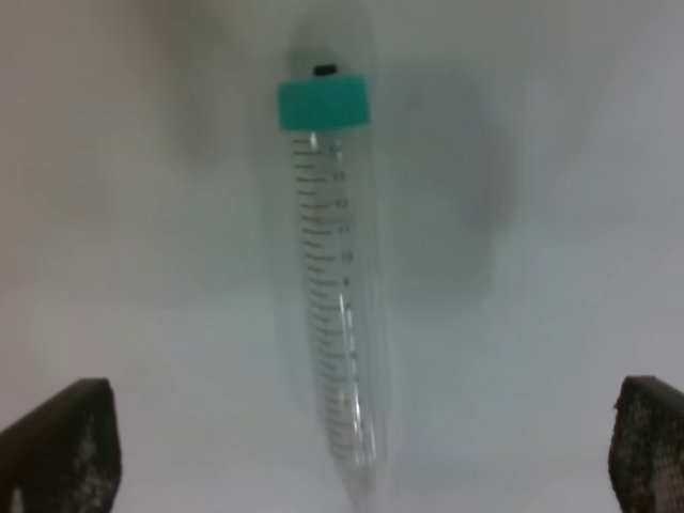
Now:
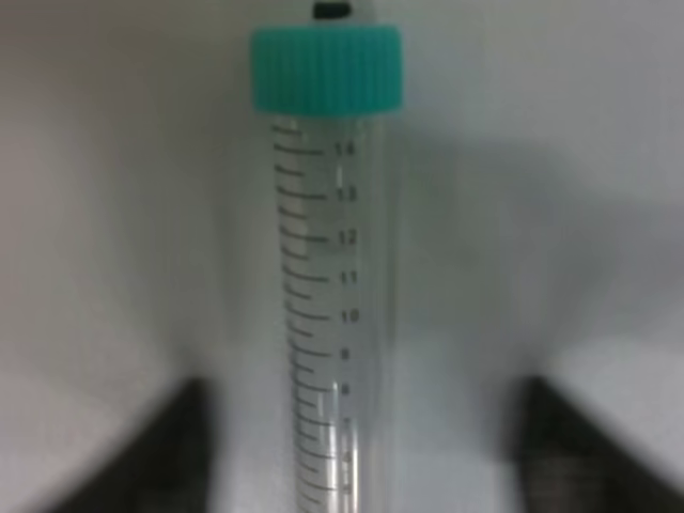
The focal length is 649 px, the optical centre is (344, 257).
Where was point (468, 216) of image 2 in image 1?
[421, 191]
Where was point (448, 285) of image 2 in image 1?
[412, 239]
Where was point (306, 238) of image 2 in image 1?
[315, 207]
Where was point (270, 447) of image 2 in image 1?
[303, 363]
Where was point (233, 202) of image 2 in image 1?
[269, 193]
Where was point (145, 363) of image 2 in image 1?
[216, 308]
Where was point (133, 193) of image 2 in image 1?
[205, 192]
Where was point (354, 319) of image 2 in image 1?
[349, 257]
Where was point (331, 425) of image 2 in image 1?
[341, 333]
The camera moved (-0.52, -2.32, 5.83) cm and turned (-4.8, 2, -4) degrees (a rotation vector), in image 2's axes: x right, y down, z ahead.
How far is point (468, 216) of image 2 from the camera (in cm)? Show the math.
Same point in image 1: (421, 191)
Lens distortion: small
Without the rotation = (421, 191) rotated by (4.8, -2, 4) degrees = (405, 141)
Disparity in y = 141 - 216 = -75 px
Pixels from centre = 141 - 257 = -116 px
Depth = (focal length * move down - pixels from centre * move ahead) / disparity = (649 * (-2.32) - (-116) * 5.83) / (-75) = (-1505.68 - (-676.28)) / (-75) = -829.4 / (-75) = 11.1 cm
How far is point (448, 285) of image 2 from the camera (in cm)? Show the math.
Same point in image 1: (412, 239)
Lens distortion: small
Without the rotation = (412, 239) rotated by (4.8, -2, 4) degrees = (392, 189)
Disparity in y = 189 - 285 = -96 px
Pixels from centre = 189 - 257 = -68 px
Depth = (focal length * move down - pixels from centre * move ahead) / disparity = (649 * (-2.32) - (-68) * 5.83) / (-96) = (-1505.68 - (-396.44)) / (-96) = -1109.24 / (-96) = 11.6 cm
